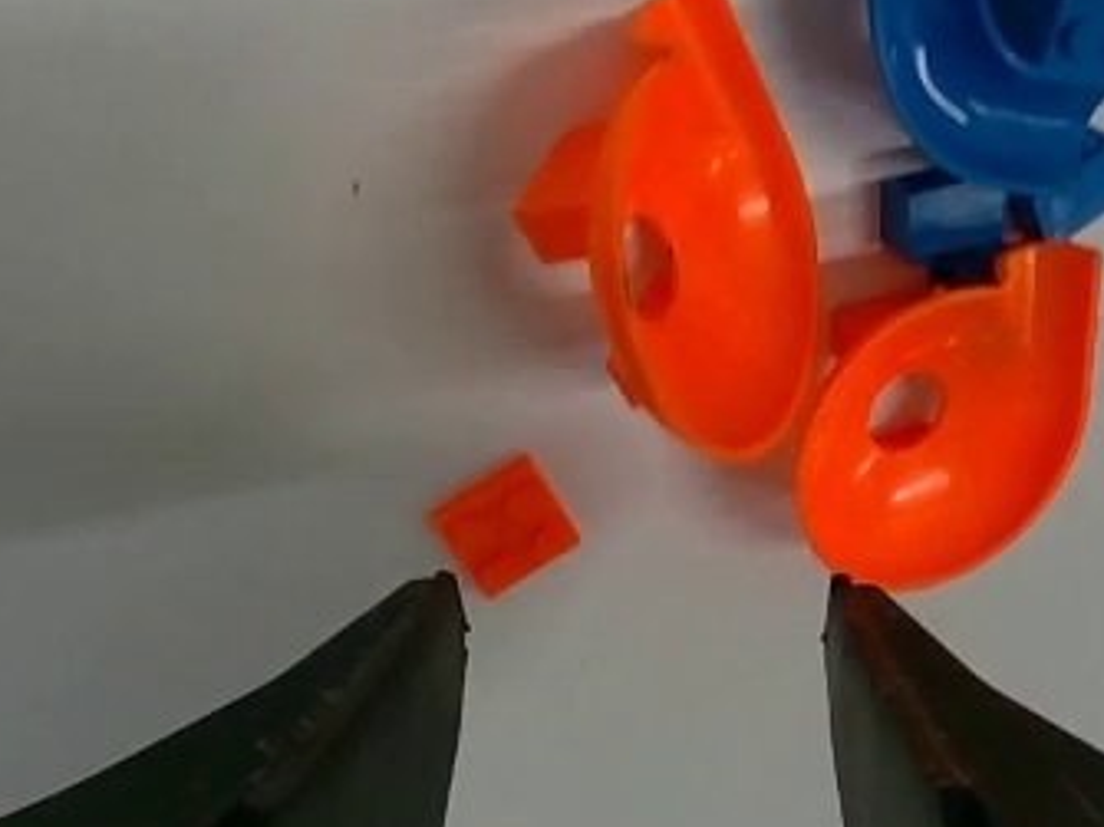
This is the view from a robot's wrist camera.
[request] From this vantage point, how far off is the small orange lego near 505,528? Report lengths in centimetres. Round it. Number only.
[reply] 18
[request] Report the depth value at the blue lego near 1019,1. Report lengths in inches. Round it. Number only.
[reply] 6
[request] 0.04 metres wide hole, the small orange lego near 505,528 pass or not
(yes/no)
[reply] Yes
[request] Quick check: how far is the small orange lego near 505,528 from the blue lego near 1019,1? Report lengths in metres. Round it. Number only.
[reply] 0.09
